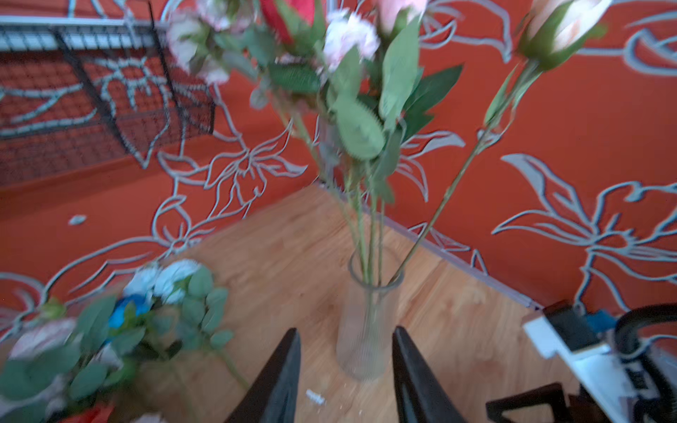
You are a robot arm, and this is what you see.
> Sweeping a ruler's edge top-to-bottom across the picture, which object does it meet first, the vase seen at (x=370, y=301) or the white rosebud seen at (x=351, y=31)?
the white rosebud
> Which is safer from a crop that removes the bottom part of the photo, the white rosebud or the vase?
the white rosebud
